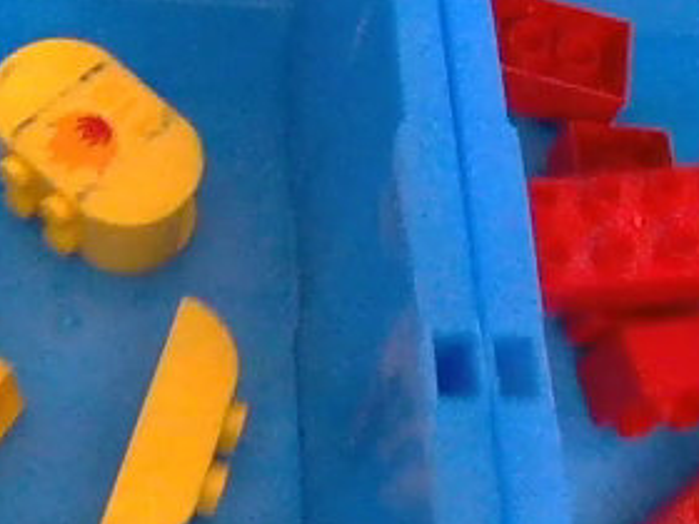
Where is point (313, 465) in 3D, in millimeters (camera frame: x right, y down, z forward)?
(-9, 52, 248)

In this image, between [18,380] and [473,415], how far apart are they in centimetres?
14.4

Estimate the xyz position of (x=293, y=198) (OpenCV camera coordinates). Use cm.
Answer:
(-1.7, -1.8, 28.5)

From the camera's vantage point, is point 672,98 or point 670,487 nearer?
point 670,487

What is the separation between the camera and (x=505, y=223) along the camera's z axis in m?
0.174

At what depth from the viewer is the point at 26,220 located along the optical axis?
271 millimetres

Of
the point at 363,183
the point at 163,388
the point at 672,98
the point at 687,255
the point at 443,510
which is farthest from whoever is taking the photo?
the point at 672,98

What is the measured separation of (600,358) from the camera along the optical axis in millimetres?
273

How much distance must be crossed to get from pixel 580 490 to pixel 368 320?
4.18 inches

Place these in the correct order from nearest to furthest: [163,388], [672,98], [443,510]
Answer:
[443,510] → [163,388] → [672,98]

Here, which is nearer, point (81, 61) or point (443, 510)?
point (443, 510)

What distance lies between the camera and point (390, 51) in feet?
0.632

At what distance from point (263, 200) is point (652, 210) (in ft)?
0.353

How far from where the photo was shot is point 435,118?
180 mm

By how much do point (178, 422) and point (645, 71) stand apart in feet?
0.665

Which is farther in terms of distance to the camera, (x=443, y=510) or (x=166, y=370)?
(x=166, y=370)

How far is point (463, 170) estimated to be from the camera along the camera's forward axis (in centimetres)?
17.8

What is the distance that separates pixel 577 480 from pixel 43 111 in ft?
0.574

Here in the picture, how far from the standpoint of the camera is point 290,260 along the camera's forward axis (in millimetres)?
281

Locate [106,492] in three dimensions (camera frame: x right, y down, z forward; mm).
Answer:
(-63, 59, 248)

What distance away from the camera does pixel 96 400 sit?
0.256 meters

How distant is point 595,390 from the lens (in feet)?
0.911

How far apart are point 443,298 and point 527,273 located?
1.6cm
